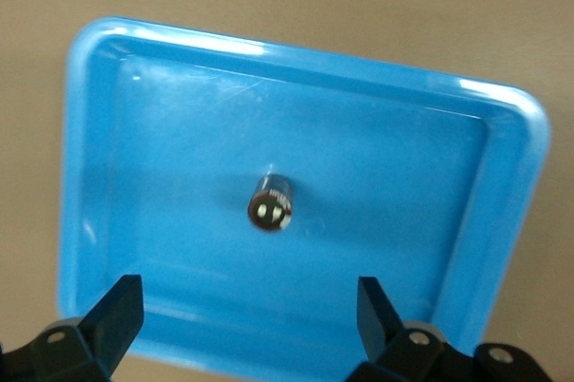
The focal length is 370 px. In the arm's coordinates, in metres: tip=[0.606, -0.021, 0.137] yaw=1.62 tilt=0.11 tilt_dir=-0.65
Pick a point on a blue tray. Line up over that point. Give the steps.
Blue tray: at (410, 163)
Spot straight below the gripper: (266, 229)
Error right in the image: about 0.108 m
Error up in the image: about 0.034 m
Image right, in the arm's axes = (cos(yaw), sin(yaw)) = (cos(1.62), sin(1.62)) = (-0.049, 0.999)
Image up, in the arm's axes = (-sin(yaw), cos(yaw)) = (-0.999, -0.049)
Move = error right * image right + error up * image up = 0.108 * (-0.049, 0.999) + 0.034 * (-0.999, -0.049) = (-0.039, 0.106) m
New position = tip + move = (0.606, -0.021) + (-0.039, 0.106) = (0.567, 0.085) m
Length of the move = sqrt((-0.039)^2 + 0.106^2) = 0.113 m
Already lined up (within 0.02 m)? 0.113 >= 0.02, so no
